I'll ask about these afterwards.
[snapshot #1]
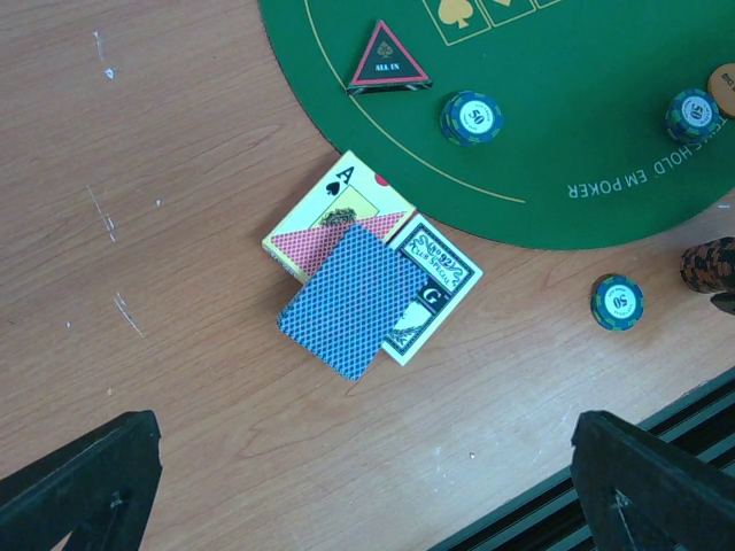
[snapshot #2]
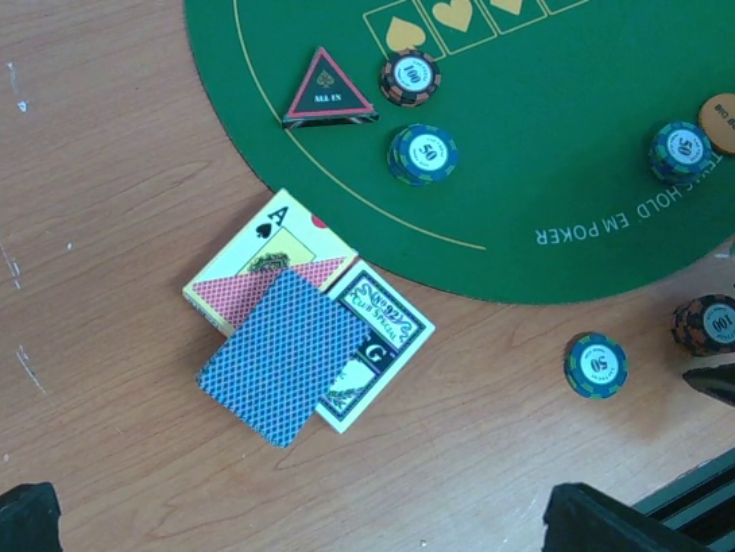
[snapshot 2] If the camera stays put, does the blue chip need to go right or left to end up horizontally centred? left
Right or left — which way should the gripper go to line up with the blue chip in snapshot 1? right
